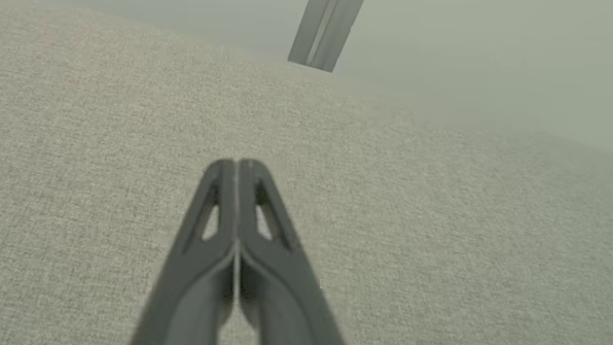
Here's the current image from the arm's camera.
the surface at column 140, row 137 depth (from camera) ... 303 mm.
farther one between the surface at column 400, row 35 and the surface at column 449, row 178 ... The surface at column 400, row 35.
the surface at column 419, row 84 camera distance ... 883 mm.
